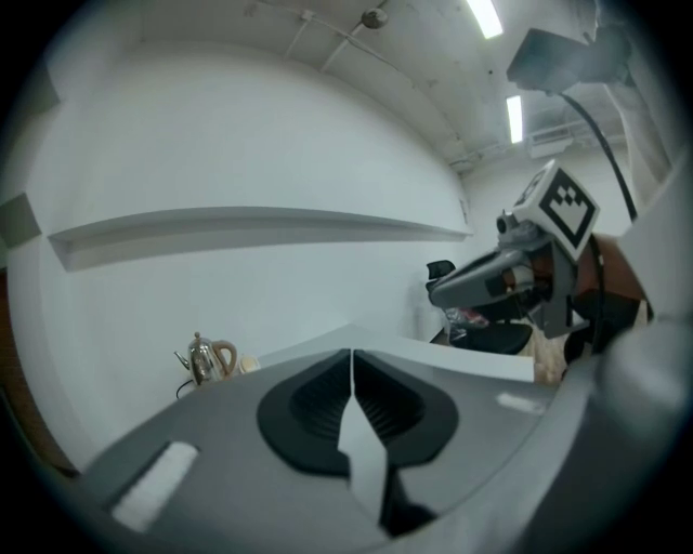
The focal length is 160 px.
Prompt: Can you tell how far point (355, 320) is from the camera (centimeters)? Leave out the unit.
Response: 108.4

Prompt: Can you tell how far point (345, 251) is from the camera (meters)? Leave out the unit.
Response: 1.059

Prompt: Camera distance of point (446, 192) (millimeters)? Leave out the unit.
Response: 2197

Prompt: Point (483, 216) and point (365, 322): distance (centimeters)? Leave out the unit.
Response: 395.1

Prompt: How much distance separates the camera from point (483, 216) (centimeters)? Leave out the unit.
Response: 303.2

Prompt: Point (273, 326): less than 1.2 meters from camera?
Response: Yes

